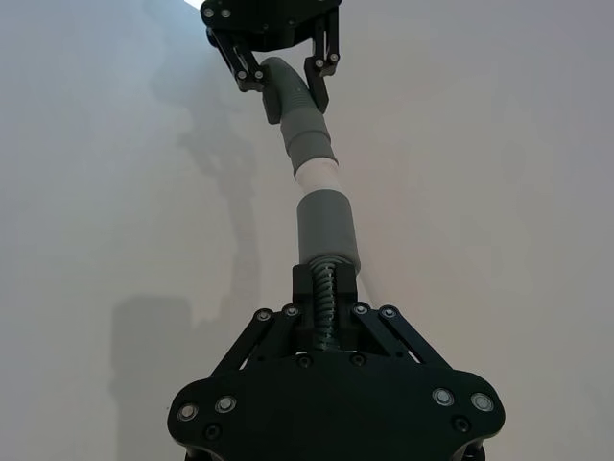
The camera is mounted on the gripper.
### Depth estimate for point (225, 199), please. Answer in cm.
35.3 centimetres.

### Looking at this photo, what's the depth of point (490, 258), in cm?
36.6 centimetres.

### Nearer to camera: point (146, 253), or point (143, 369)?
Point (143, 369).

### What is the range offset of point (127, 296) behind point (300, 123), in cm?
5.6 centimetres.

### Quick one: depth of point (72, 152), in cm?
30.0 centimetres.

